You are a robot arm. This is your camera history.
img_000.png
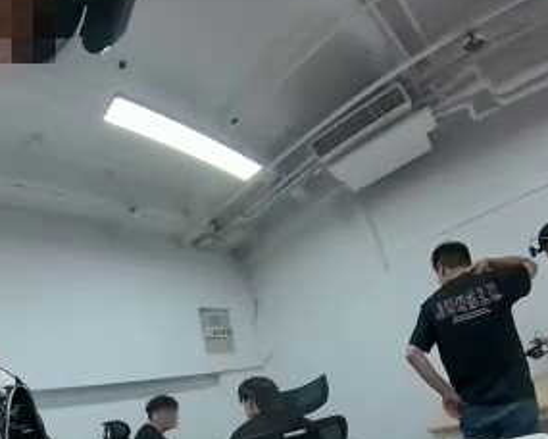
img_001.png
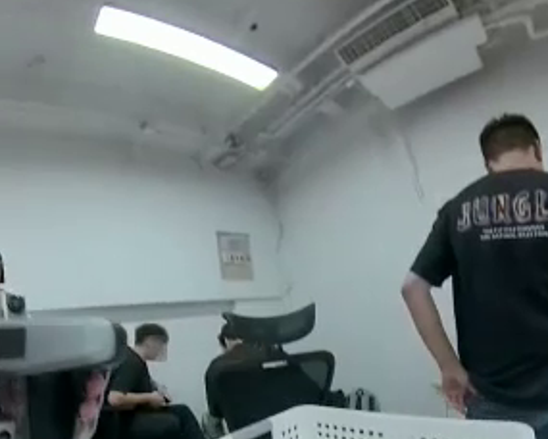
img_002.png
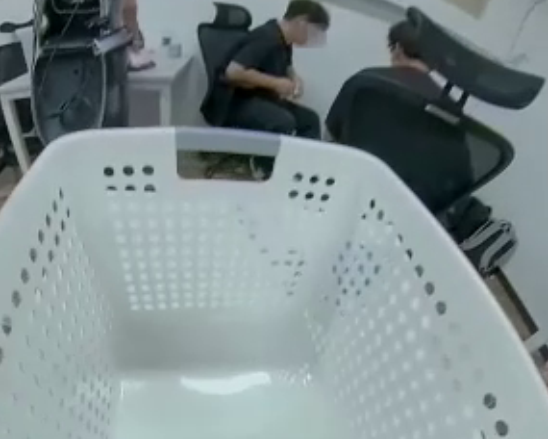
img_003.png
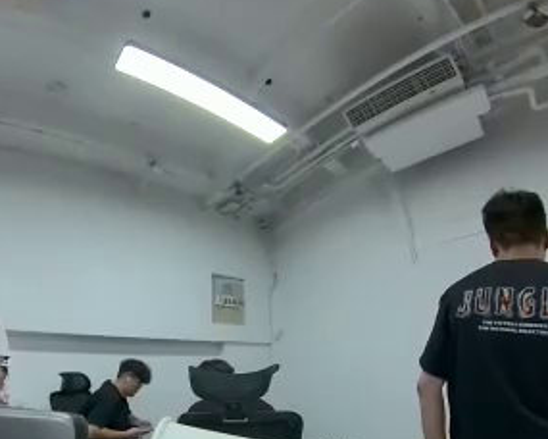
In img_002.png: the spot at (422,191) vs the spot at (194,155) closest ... The spot at (422,191).
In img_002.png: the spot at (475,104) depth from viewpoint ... 272 centimeters.
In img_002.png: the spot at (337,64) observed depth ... 233 centimeters.
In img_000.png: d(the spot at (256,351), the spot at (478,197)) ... 296 centimeters.
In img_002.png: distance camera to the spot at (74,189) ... 21 centimeters.
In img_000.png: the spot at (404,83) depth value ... 254 centimeters.
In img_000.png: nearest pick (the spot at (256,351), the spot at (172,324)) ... The spot at (172,324).
